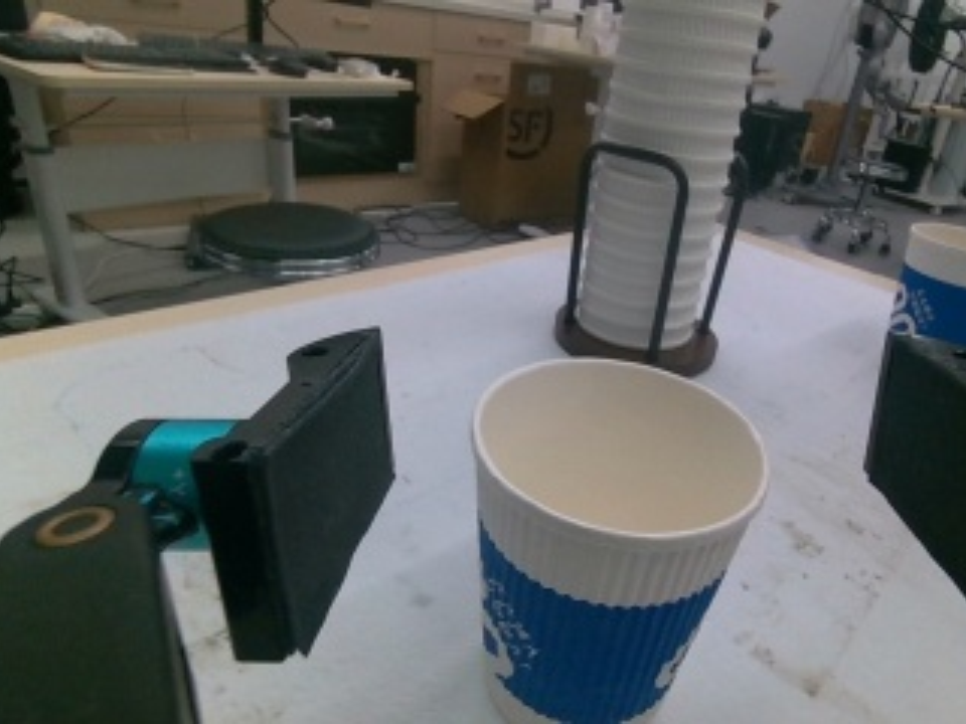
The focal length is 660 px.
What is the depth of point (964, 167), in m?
4.061
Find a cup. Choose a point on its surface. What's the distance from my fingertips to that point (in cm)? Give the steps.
Where the fingertips would meet: at (626, 404), depth: about 11.4 cm
Cup: at (620, 460), depth: about 19.4 cm
Forward = object depth - fingertip depth = 19.4 - 11.4 = 8.0 cm
Right of the fingertips: about 0.5 cm
Down from the fingertips: about 2.2 cm
Straight-line distance = sqrt(forward^2 + right^2 + down^2) = sqrt(8.0^2 + 0.5^2 + 2.2^2) = 8.3 cm
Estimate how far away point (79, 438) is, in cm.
27.8
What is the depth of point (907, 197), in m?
4.239
